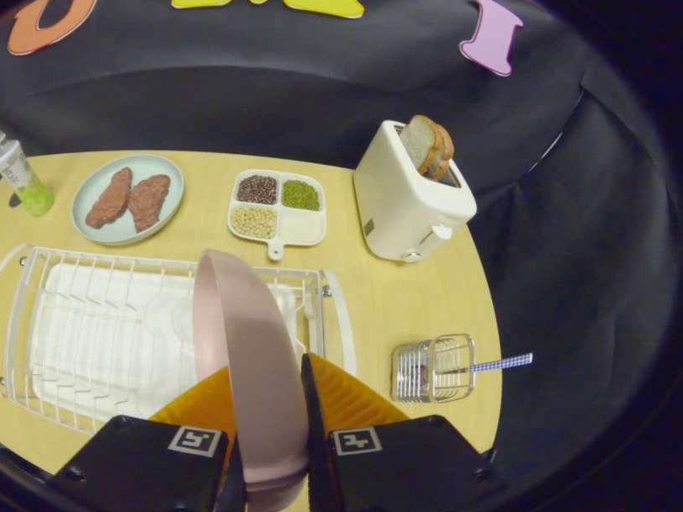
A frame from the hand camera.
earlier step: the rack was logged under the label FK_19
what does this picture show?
a gripper holding a pink dish over a white rack on a table set with play-kitchen style items.
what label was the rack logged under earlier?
the rack was logged under FK_19.
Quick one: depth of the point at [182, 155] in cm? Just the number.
47.1
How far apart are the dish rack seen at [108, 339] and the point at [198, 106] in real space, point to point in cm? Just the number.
54.0
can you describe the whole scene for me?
a gripper with orange fingers is holding a pink dish above a white wire rack on a light wooden table. around it are a plate with two brown meat-like pieces, a divided dish with beans or grains, a toaster with bread in it and a wire basket with a utensil. dark fabric hangs behind the table with some colourful letters on it.
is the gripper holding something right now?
yes, a pink dish
